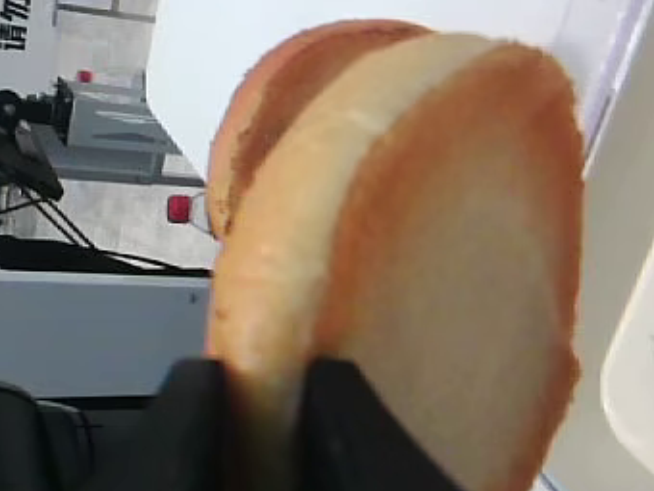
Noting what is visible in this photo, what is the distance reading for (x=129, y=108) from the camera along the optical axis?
3.944 ft

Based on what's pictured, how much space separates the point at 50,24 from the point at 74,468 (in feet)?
7.494

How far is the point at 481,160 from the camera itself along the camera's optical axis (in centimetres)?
14.0

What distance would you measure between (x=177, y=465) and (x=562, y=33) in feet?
0.801

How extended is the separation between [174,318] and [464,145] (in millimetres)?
837

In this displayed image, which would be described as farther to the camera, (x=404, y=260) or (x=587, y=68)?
(x=587, y=68)

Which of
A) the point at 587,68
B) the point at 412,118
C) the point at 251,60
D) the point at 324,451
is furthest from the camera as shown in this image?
the point at 251,60

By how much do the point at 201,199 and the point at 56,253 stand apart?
16.7 cm

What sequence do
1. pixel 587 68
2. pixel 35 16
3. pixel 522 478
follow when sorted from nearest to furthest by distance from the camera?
1. pixel 522 478
2. pixel 587 68
3. pixel 35 16

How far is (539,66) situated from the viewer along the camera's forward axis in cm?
14.7

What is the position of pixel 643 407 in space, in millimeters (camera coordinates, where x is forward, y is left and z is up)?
(264, -86, -44)

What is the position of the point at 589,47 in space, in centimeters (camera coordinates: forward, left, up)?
(28.6, -7.8, 5.9)

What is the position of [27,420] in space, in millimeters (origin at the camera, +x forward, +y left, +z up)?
(408, 132, -77)

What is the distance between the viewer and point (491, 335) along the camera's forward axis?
15.3 centimetres

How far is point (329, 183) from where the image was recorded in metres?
0.115

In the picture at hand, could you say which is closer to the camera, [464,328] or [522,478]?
[464,328]

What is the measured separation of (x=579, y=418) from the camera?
0.890 ft

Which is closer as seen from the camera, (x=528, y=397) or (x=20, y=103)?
(x=528, y=397)

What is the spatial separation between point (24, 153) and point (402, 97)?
3.486ft

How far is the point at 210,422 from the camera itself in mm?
101

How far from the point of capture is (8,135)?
1135mm

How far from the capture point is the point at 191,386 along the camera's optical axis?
0.355 ft
